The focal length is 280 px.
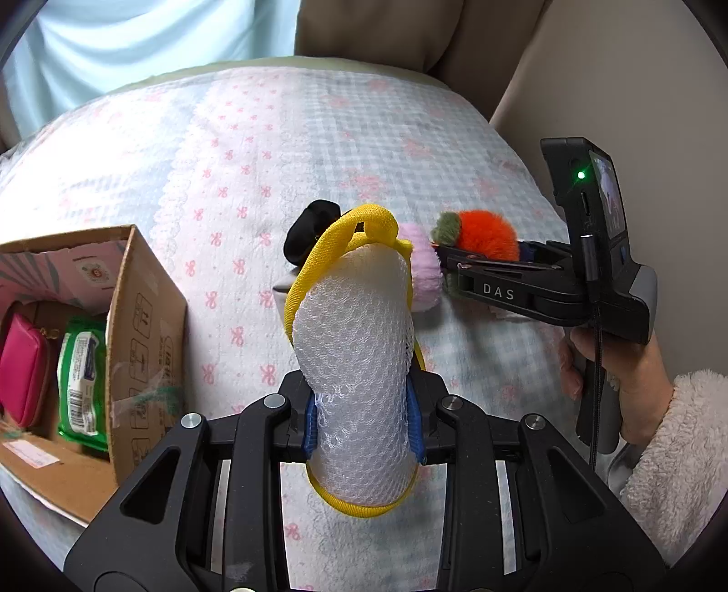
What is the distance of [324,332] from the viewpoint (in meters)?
0.086

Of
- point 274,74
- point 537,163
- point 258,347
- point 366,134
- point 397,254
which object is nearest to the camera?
point 397,254

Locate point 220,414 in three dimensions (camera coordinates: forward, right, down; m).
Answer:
(0.166, -0.104, 0.098)

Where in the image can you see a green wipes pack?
(82, 378)

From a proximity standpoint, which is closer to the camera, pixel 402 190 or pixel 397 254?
pixel 397 254

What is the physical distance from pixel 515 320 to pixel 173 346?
0.980 ft

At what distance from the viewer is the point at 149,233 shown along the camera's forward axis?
0.221 metres

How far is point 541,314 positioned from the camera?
5.04 inches

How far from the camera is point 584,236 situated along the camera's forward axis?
10.9cm

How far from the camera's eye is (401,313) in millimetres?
94

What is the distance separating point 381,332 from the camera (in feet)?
0.290

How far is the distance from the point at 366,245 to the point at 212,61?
0.956m

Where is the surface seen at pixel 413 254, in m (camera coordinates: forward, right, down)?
(0.214, 0.037, -0.019)

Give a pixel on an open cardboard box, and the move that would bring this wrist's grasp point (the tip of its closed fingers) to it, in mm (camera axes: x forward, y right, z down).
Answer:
[137, 319], offset (-15, -125, -13)

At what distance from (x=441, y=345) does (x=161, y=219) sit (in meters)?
0.298

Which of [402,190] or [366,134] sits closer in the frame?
[402,190]

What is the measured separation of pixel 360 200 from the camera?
28.8 cm

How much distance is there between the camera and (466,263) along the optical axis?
7.25 inches

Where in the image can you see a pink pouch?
(23, 369)

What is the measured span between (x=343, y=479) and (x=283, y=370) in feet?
0.432
